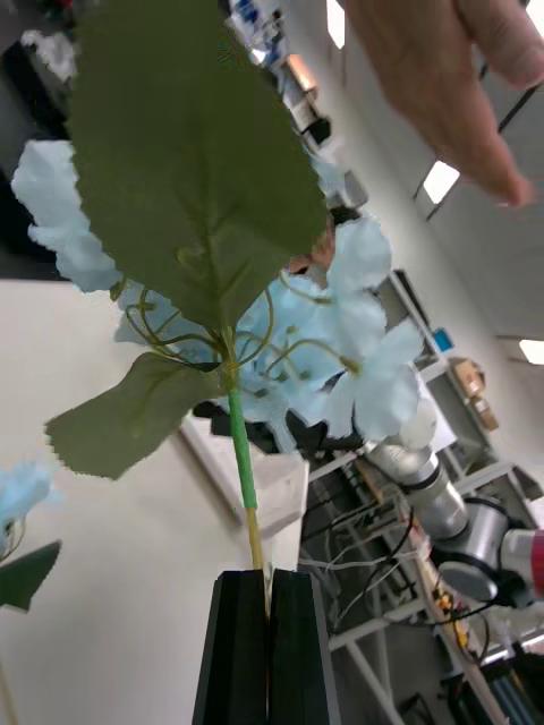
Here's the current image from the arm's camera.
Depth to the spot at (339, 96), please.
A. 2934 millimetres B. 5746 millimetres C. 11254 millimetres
B
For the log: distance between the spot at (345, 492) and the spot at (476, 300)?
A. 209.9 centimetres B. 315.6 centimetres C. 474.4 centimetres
B
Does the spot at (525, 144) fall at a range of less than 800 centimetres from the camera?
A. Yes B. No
A
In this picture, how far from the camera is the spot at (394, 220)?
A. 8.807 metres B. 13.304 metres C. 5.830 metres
C
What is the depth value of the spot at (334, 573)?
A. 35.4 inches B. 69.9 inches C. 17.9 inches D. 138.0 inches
D
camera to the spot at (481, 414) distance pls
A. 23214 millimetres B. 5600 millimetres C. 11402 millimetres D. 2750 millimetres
B
